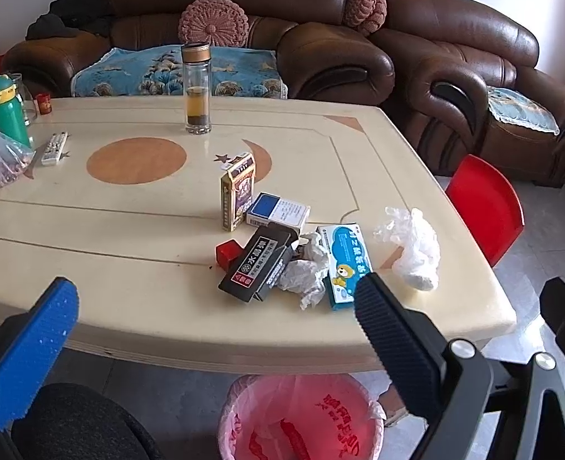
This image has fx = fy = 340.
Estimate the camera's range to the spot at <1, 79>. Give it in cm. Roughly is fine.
Depth: 47 centimetres.
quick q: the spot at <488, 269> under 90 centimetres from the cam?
yes
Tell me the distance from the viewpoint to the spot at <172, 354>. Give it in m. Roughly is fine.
The spot at <172, 354> sits about 0.38 metres away.
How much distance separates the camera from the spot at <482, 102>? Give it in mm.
About 1365 millimetres from the camera.
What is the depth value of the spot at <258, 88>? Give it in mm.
1264 millimetres.
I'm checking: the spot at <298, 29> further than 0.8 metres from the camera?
yes
